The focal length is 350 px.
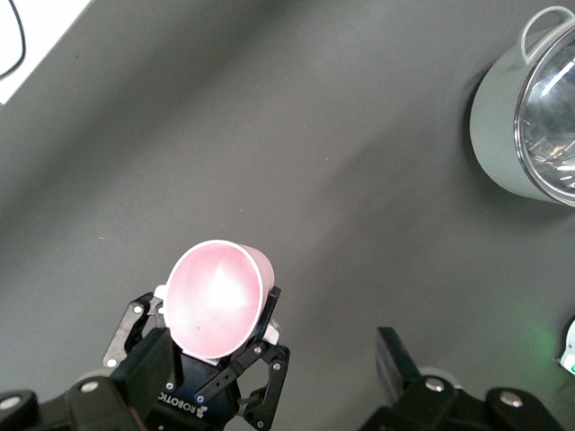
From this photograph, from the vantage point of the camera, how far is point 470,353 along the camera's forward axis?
64.5cm

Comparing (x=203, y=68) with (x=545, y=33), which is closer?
(x=545, y=33)

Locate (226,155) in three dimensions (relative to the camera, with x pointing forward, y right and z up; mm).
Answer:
(559, -102, 98)

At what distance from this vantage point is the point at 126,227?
0.59 meters

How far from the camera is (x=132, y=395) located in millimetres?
117

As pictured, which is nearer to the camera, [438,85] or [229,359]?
[229,359]

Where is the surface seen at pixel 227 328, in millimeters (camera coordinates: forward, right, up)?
(273, -49, -88)

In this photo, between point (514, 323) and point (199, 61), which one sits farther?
point (514, 323)

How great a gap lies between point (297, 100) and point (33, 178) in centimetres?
45.1

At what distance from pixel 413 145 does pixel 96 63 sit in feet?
1.67

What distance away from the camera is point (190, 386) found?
258 millimetres

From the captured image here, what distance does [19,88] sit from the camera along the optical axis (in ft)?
1.76

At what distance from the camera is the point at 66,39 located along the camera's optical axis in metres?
0.52

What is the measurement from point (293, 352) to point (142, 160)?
1.410 ft

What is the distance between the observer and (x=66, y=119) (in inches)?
21.51

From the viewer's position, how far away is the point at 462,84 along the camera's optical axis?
0.53 m

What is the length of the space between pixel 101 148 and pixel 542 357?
34.24 inches
